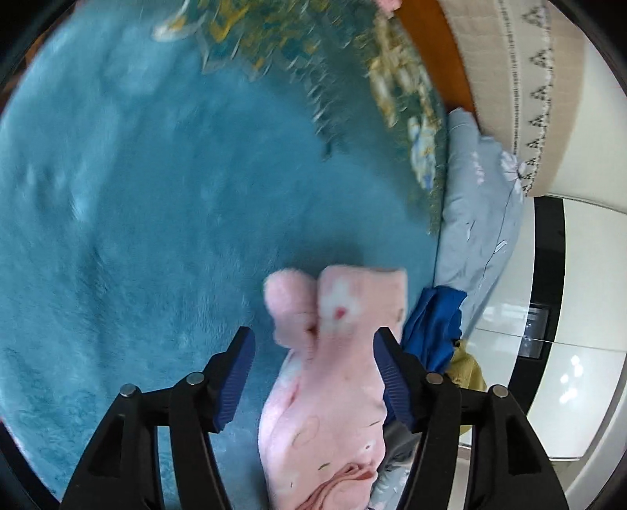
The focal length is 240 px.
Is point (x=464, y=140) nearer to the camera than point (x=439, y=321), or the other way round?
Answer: Point (x=439, y=321)
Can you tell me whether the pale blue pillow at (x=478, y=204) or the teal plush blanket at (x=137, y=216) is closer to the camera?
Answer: The teal plush blanket
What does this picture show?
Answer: A two-fingered black gripper is held over a soft pink item lying on a blue plush surface, with other fabrics and glossy white panels off to the right.
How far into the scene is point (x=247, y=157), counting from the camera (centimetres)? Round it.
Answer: 13 cm
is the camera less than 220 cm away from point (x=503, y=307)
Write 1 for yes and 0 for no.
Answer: 1
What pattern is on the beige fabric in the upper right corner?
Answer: It has a dark decorative band that includes a row of small triangular shapes.
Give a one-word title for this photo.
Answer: Fabrics
